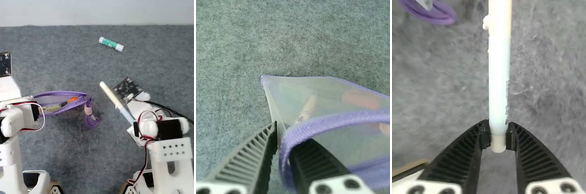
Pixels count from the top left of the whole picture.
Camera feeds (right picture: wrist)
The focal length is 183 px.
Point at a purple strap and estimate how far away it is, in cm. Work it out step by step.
Position in the image: (432, 11)
Edges: (408, 12), (455, 12)
Span in pixels = 455 - 408 = 47 px
True span ≈ 4.9 cm
Depth = focal length · true span / span in pixels = 183 · 4.9 / 47 = 19.1 cm
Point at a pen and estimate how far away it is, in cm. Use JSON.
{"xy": [499, 65], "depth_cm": 10.6}
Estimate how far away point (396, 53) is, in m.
0.201
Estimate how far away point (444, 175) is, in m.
0.082
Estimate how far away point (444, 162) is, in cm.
9.0
